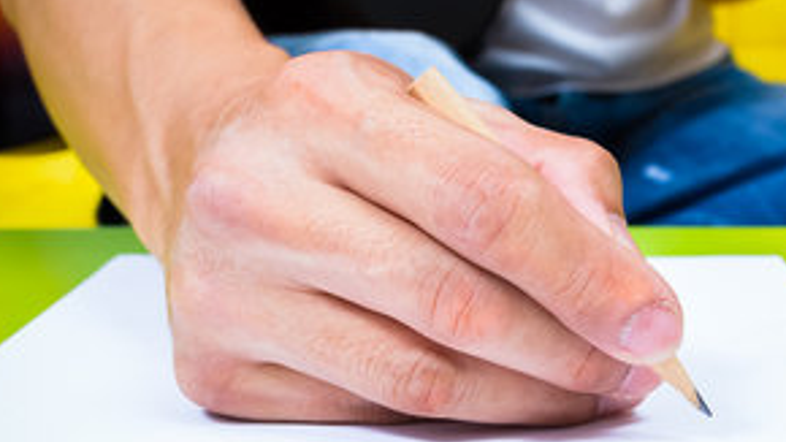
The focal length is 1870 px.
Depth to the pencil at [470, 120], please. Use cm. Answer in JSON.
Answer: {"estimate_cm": 35.9}
